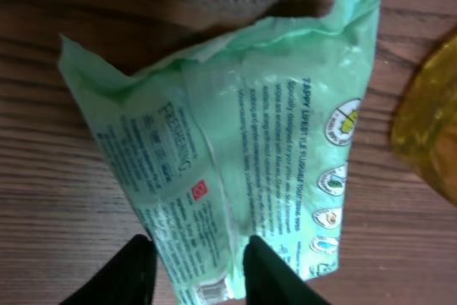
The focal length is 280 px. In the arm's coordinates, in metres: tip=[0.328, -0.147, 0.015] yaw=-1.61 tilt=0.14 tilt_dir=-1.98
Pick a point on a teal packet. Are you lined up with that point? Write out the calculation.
Teal packet: pixel (222, 128)
Going straight down, the gripper lands at: (184, 204)
Error right in the picture ≈ 0.008 m
Error up in the picture ≈ 0.044 m
Picture right, in the arm's axes = (cos(yaw), sin(yaw)) = (cos(-1.61), sin(-1.61)) = (-0.039, -0.999)
Picture up, in the arm's axes = (-sin(yaw), cos(yaw)) = (0.999, -0.039)
Move = error right × picture right + error up × picture up = 0.008 × (-0.039, -0.999) + 0.044 × (0.999, -0.039) = (0.044, -0.010) m
New position = tip + move = (0.328, -0.147) + (0.044, -0.010) = (0.372, -0.157) m
Length of the move = √(0.044² + (-0.010)²) = 0.045 m
Lined up (within 0.02 m)? 0.045 ≥ 0.02, so no
